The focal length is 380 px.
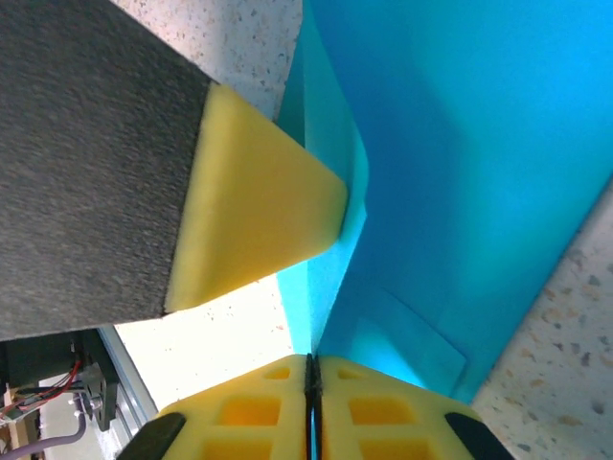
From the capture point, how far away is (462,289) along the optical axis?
0.089m

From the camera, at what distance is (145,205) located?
5.2cm

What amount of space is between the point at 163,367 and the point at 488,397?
0.209m

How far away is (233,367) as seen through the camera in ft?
0.568

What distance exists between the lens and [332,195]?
7.9 cm

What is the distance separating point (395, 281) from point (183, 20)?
16.2 centimetres

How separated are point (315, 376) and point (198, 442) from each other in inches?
1.17

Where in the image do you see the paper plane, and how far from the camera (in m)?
(460, 144), 0.086 m

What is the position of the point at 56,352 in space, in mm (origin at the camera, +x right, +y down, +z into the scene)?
(-237, 112, 351)

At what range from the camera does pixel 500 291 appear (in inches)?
3.23

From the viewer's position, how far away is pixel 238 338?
0.551ft

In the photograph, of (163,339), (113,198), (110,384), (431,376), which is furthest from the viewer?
(110,384)

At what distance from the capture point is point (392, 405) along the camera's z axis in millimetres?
70

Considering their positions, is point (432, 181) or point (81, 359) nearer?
point (432, 181)

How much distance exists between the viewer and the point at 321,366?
81mm

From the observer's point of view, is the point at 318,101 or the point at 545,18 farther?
the point at 318,101

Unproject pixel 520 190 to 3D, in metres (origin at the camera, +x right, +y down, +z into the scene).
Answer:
(0.044, -0.009, 0.078)
